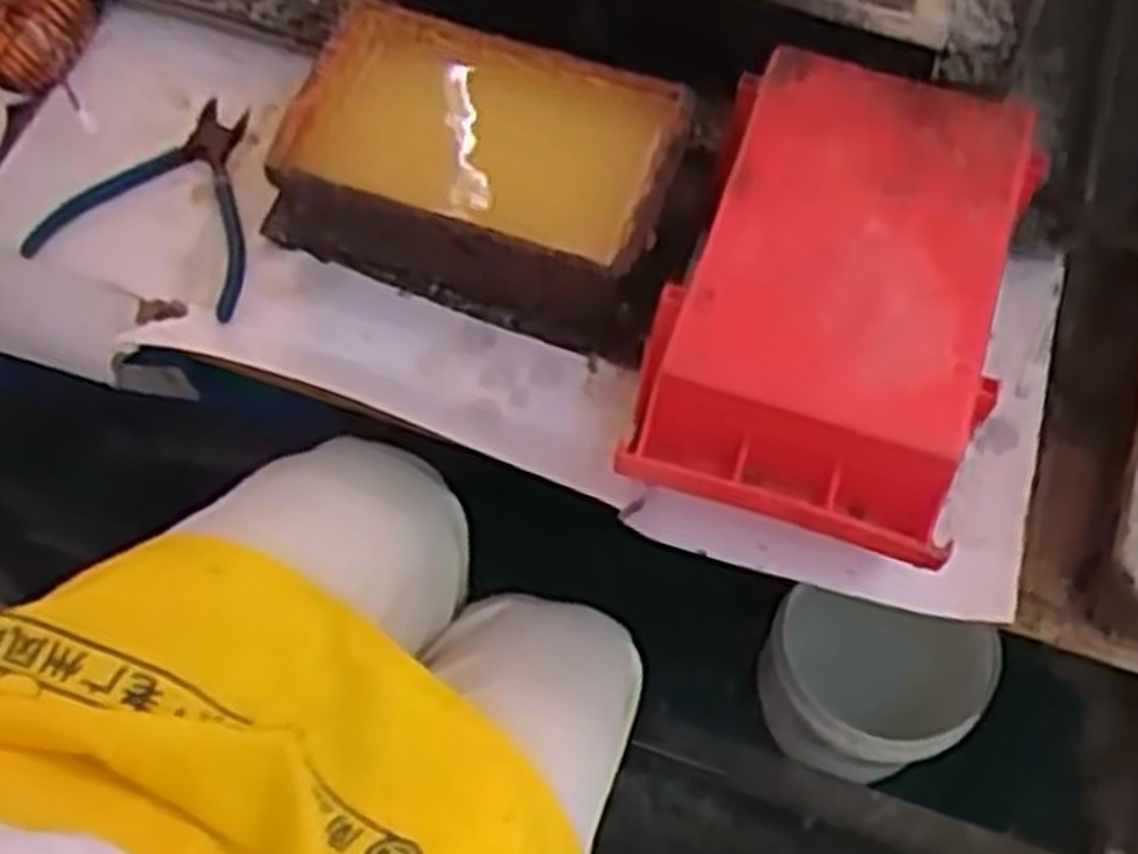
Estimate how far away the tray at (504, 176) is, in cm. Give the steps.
Opposite edges: (279, 123), (654, 241)
Real span across the view ≈ 21.9 cm
Span in pixels = √((654 - 279)² + (241 - 123)²) = 393 px
Focal length ≈ 1240 px
Distance from the camera = focal length × real span / span in pixels = 1240 × 21.9 / 393 = 69.1 cm
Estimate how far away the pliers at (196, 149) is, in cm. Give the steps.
Opposite edges: (19, 246), (246, 246)
Real span across the view ≈ 13.0 cm
Span in pixels = 246 - 19 = 227 px
Distance from the camera = focal length × real span / span in pixels = 1240 × 13.0 / 227 = 71.0 cm
